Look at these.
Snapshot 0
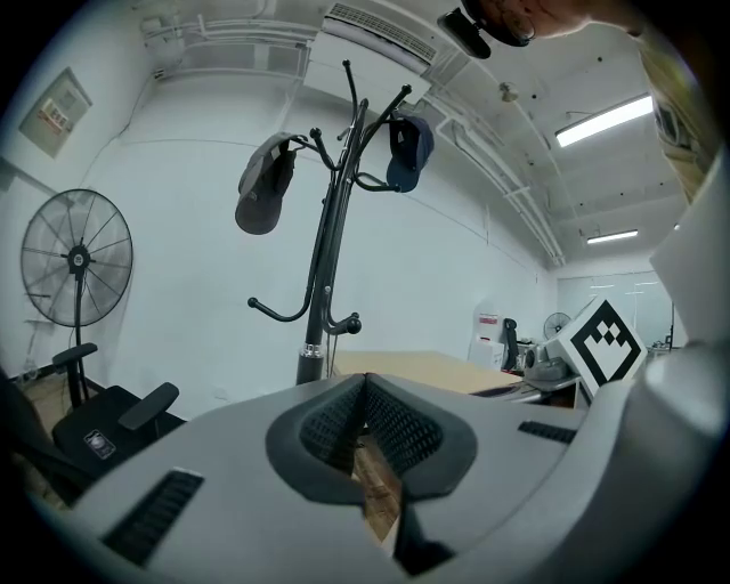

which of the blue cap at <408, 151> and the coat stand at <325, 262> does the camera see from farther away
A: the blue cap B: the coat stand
A: the blue cap

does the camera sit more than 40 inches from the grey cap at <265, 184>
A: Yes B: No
B: No

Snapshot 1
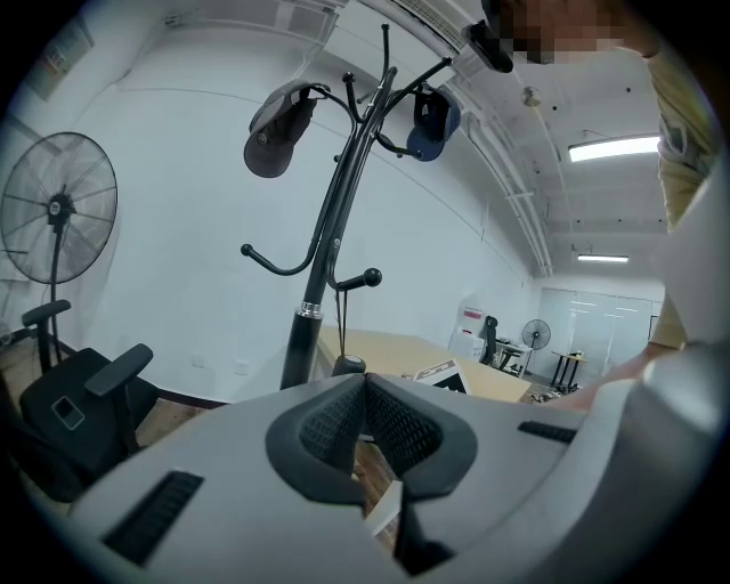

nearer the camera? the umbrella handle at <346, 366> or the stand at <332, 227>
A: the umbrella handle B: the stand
A: the umbrella handle

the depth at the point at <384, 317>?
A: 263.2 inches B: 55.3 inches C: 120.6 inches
B: 55.3 inches

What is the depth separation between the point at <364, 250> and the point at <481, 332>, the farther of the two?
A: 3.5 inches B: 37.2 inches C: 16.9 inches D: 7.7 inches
B: 37.2 inches

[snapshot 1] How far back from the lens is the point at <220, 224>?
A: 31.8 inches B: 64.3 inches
A: 31.8 inches

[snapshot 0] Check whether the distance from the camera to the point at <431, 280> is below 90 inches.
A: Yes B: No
A: Yes

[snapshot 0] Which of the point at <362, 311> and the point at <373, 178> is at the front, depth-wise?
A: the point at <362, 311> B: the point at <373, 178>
B: the point at <373, 178>

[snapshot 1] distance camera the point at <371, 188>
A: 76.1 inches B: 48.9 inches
B: 48.9 inches

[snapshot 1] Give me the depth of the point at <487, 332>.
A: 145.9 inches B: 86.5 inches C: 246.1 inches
B: 86.5 inches

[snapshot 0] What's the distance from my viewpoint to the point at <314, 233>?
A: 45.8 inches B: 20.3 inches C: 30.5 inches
A: 45.8 inches

